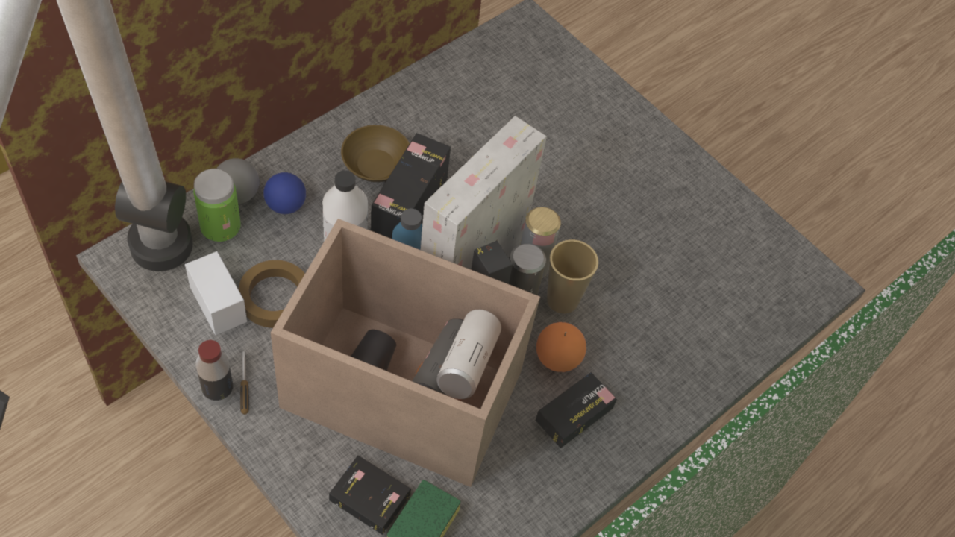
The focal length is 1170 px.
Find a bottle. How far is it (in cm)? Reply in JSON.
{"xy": [214, 373], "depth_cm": 161.5}
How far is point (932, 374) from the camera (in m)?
2.684
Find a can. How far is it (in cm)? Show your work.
Pixel: (469, 354)
Edge pixels: (451, 346), (486, 361)
Span in pixels = sqrt((486 - 451)^2 + (361 - 346)^2) = 38 px
True span ≈ 5.2 cm
Depth = focal length * true span / span in pixels = 1170 * 5.2 / 38 = 160.1 cm
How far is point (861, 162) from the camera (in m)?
3.011
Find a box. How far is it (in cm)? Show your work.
Pixel: (216, 293)
Edge pixels: (199, 258), (233, 326)
Span in pixels = sqrt((233 - 199)^2 + (326 - 258)^2) = 76 px
True span ≈ 11.4 cm
Depth = focal length * true span / span in pixels = 1170 * 11.4 / 76 = 175.5 cm
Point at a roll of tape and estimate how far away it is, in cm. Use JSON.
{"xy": [260, 275], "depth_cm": 179.7}
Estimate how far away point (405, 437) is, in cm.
160.9
